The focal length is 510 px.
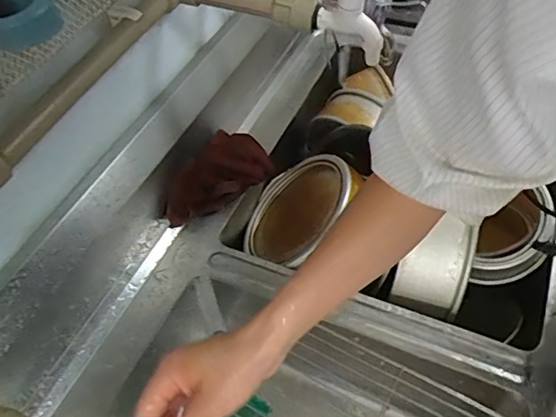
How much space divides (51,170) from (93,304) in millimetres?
168

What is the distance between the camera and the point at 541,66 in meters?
0.248

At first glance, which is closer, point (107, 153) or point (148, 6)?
point (148, 6)

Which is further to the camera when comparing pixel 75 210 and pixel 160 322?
pixel 160 322

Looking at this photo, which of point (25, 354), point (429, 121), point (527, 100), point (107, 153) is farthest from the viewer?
point (107, 153)

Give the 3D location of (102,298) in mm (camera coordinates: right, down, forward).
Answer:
(-214, 110, 620)

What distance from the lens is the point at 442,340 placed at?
1.892 feet

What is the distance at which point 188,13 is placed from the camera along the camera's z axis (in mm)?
668

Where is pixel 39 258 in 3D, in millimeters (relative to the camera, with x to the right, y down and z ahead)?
(-248, 52, 528)

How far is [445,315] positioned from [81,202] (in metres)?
0.447

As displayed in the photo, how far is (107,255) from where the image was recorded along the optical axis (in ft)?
2.008

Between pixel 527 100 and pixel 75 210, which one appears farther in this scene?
pixel 75 210

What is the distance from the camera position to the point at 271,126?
806mm

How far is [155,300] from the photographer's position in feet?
2.054

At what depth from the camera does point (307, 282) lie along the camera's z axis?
424 mm

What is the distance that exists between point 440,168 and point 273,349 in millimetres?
193

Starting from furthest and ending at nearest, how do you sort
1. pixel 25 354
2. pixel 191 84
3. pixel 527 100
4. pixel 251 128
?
pixel 251 128 → pixel 191 84 → pixel 25 354 → pixel 527 100

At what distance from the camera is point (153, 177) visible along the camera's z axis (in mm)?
645

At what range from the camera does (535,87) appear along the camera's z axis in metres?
0.257

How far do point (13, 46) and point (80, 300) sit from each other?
1.339 feet

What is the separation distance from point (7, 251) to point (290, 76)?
559 millimetres

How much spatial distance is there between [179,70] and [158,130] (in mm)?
114

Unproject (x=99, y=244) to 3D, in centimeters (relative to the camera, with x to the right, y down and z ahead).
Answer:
(-20.9, 4.2, 59.2)
